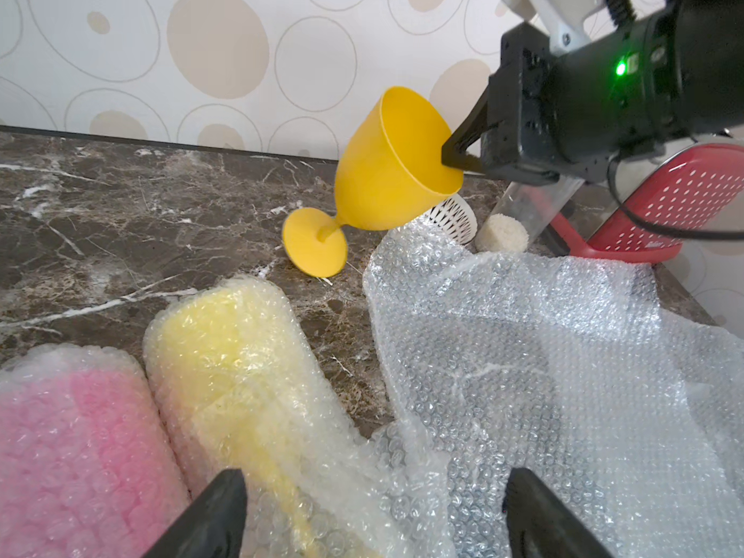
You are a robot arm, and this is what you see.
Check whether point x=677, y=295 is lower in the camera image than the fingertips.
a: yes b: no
b: no
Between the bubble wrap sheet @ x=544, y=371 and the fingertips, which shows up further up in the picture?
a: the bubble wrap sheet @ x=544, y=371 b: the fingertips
a: the bubble wrap sheet @ x=544, y=371
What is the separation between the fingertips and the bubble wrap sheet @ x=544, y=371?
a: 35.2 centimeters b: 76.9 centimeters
a: 35.2 centimeters
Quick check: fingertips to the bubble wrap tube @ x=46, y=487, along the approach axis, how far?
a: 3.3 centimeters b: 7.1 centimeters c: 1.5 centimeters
a: 3.3 centimeters
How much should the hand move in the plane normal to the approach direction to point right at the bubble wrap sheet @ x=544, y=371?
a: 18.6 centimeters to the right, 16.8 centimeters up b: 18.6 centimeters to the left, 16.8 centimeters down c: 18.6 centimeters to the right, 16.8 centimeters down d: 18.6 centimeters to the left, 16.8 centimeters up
c: 18.6 centimeters to the right, 16.8 centimeters down
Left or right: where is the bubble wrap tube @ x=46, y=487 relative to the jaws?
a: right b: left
b: left
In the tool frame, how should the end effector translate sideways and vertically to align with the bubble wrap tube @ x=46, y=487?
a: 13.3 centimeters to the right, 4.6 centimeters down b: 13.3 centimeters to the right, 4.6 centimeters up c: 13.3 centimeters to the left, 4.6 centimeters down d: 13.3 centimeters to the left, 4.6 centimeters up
c: 13.3 centimeters to the left, 4.6 centimeters down
